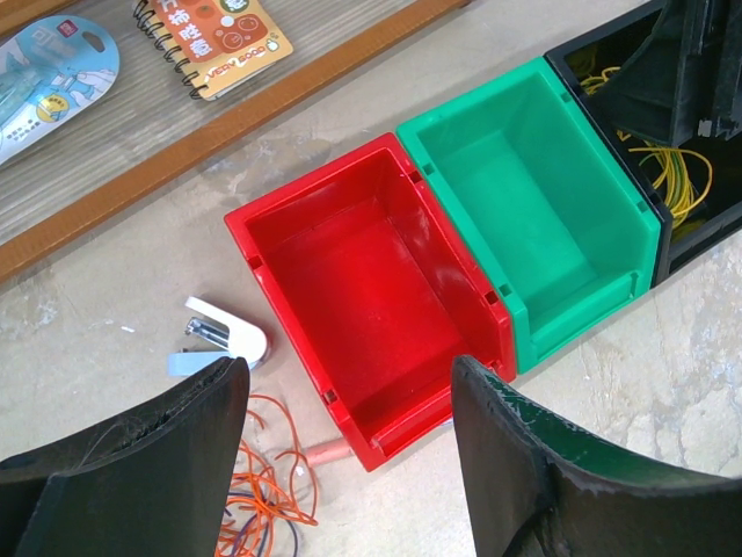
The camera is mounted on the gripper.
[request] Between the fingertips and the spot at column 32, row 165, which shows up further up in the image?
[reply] the spot at column 32, row 165
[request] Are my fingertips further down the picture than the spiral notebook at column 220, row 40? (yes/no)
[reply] yes
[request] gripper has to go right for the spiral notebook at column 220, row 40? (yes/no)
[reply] no
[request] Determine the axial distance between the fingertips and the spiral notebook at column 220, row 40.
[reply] 30.5cm
